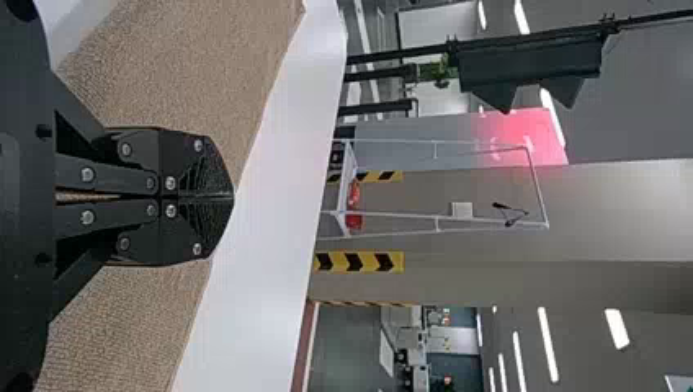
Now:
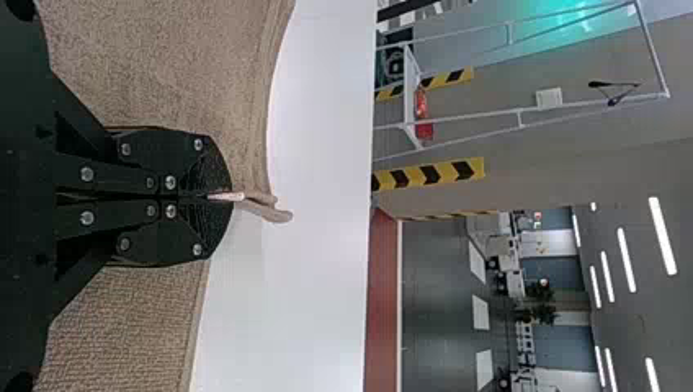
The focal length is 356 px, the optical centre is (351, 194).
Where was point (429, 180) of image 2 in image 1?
[351, 267]
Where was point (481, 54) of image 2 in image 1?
[410, 162]
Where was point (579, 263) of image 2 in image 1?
[480, 363]
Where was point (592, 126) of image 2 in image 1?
[494, 240]
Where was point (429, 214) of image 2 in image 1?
[347, 300]
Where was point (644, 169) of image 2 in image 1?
[532, 282]
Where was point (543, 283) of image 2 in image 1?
[447, 381]
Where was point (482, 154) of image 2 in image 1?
[403, 249]
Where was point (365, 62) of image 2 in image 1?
[320, 174]
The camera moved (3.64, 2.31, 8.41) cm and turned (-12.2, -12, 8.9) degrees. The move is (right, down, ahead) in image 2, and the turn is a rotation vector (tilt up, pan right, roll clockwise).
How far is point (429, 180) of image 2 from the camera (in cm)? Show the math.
In image 1: (351, 267)
Lens distortion: small
Corrected for the turn = (351, 267) rotated by (12.2, 12, -8.9) degrees = (431, 184)
Parallax in y = 184 − 180 = 4 px, too small to triangulate
Depth ≈ 211.6 cm
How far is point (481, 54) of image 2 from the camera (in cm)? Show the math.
In image 1: (410, 162)
Lens distortion: small
Corrected for the turn = (410, 162) rotated by (12.2, 12, -8.9) degrees = (483, 62)
Parallax in y = 62 − 54 = 8 px, too small to triangulate
Depth ≈ 215.2 cm
